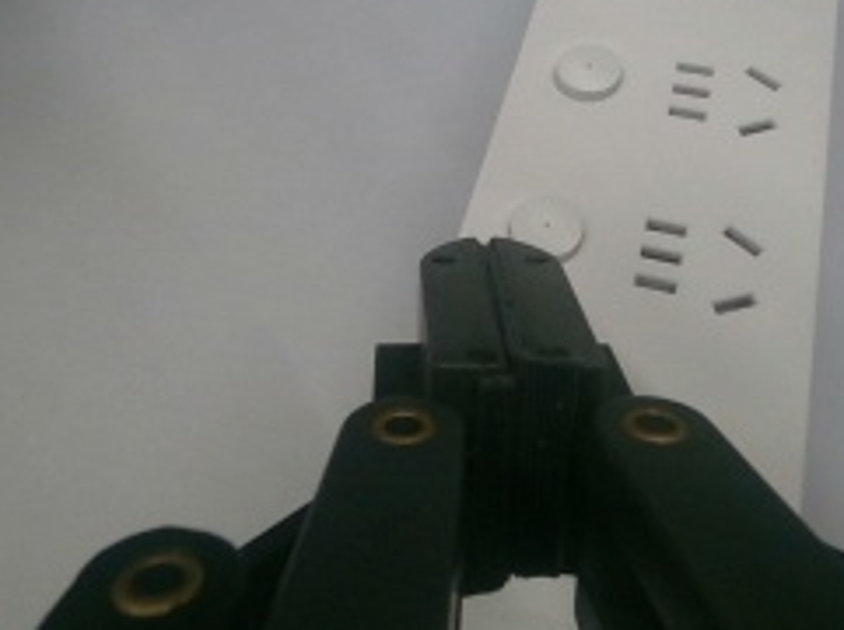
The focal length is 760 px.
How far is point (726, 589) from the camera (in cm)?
4.8
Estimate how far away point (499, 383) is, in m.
0.071
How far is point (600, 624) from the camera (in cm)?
6.6
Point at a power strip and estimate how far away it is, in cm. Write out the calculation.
Pixel: (653, 176)
Edge pixels: (481, 171), (820, 196)
Size in the image = √((820 - 481)² + (196 - 171)²) = 340 px
True size ≈ 6.7 cm
Depth = focal length · true size / size in the image = 760 · 6.7 / 340 = 15.0 cm
